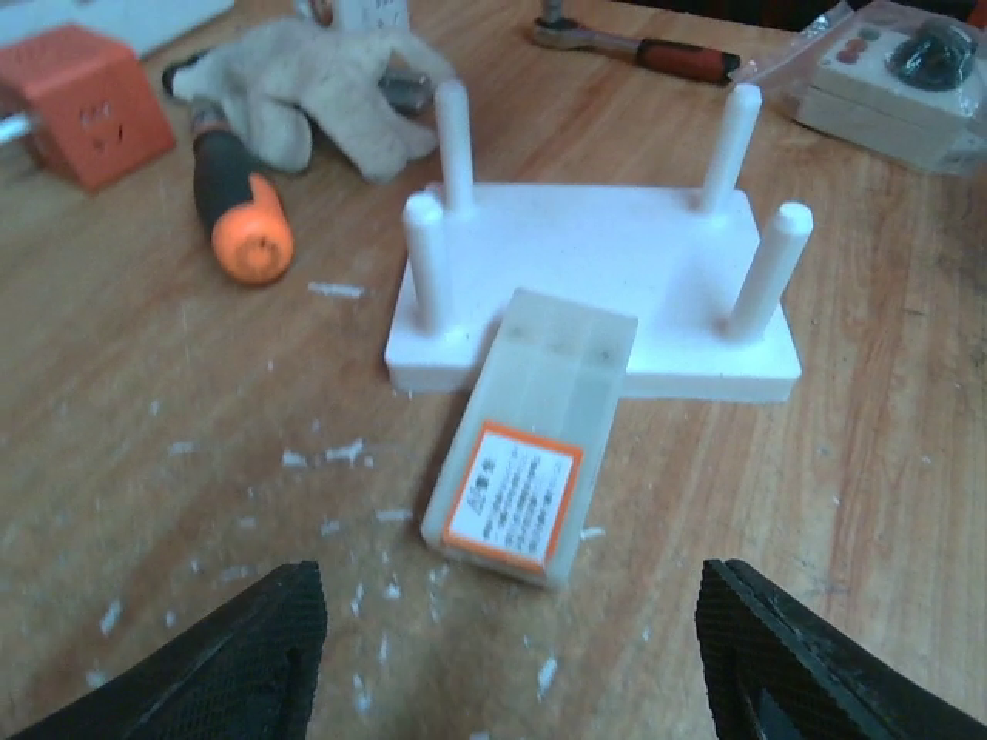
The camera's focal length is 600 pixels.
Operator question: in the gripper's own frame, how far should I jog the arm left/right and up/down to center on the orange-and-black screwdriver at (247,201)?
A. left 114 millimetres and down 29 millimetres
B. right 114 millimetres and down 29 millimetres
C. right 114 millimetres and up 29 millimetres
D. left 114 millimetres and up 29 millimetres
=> D. left 114 millimetres and up 29 millimetres
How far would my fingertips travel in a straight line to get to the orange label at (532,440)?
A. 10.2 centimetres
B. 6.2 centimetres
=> A. 10.2 centimetres
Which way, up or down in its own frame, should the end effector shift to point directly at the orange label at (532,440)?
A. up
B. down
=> B. down
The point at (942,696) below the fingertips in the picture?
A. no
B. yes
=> B. yes
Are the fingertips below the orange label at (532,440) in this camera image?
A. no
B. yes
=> B. yes
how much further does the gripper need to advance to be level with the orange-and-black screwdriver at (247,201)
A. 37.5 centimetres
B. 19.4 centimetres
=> B. 19.4 centimetres
